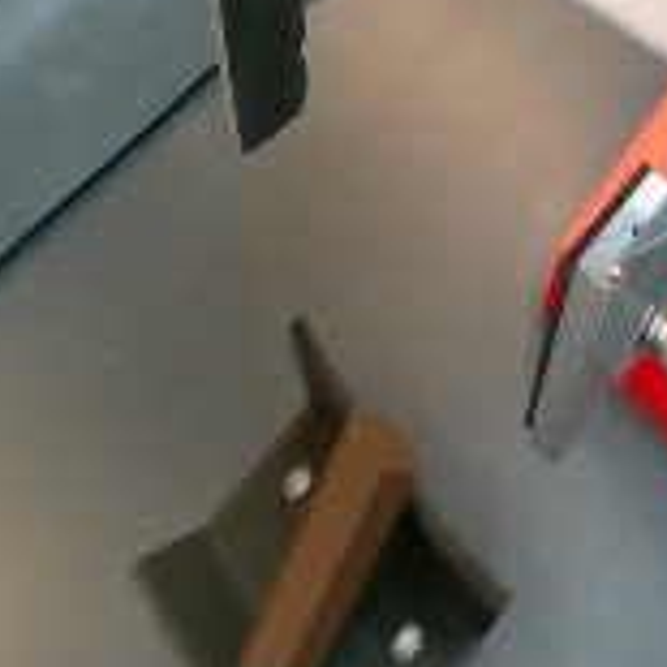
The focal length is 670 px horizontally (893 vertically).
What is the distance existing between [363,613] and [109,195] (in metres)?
0.233

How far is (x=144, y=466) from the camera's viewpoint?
34.5 cm

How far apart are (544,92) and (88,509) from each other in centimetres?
30.8

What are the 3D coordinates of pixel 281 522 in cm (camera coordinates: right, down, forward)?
(-2.5, 6.8, 32.2)

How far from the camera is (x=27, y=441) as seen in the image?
0.355 meters

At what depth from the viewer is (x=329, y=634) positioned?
26.8cm

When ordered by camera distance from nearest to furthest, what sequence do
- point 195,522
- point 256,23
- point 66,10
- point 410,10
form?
point 256,23
point 195,522
point 66,10
point 410,10

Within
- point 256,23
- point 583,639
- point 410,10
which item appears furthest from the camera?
point 410,10

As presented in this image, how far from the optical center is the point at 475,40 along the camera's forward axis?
412mm

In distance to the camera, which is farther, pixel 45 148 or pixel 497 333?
pixel 45 148

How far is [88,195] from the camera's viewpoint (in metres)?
0.401

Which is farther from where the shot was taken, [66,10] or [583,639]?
[66,10]

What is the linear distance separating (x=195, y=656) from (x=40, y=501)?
11.9 centimetres

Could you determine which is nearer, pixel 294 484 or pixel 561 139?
pixel 294 484

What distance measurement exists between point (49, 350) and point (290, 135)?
0.534ft

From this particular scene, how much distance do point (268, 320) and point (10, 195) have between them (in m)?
0.155

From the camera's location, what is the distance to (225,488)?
33.7 centimetres

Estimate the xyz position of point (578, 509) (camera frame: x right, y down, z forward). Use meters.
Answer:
(0.119, 0.064, 0.317)

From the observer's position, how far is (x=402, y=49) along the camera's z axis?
1.359 ft

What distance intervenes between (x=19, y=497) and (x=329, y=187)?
0.675 feet

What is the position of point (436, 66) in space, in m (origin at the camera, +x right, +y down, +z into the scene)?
(0.063, -0.121, 0.408)

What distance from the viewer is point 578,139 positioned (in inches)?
15.08

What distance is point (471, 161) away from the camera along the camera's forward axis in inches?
15.15
